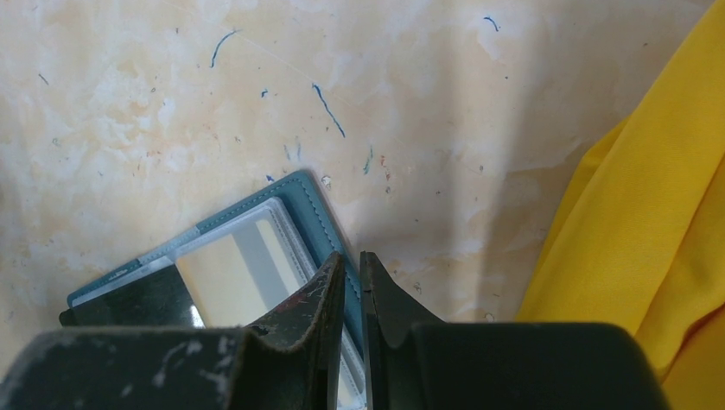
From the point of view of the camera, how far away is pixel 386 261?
5.99 inches

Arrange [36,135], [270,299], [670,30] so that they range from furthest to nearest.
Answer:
1. [36,135]
2. [270,299]
3. [670,30]

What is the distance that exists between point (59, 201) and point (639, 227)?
0.815 ft

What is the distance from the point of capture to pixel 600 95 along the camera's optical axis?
12.2cm

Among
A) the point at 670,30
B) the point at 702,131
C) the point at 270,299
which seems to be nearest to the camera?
the point at 702,131

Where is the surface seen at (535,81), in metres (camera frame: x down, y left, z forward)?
(-0.042, -0.059, 0.127)

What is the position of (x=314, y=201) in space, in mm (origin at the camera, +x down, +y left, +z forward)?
(-1, 20, 154)

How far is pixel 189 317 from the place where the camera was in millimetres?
172

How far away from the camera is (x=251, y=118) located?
158 mm

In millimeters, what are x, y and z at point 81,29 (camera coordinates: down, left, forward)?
(-82, 132, 174)

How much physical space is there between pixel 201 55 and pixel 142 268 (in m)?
0.105

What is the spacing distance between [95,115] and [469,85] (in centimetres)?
17.4

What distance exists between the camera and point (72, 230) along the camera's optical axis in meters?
0.197

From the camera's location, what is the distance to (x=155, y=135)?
6.79 inches

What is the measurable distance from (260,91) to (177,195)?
65mm

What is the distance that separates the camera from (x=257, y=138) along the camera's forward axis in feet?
0.521

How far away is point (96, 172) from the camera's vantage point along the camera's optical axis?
0.186 meters

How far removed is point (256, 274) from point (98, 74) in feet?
0.402

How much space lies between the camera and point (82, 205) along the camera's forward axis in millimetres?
192

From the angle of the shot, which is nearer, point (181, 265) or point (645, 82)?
point (645, 82)

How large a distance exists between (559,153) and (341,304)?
9.4cm

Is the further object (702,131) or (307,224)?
(307,224)

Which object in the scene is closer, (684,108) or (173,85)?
(684,108)
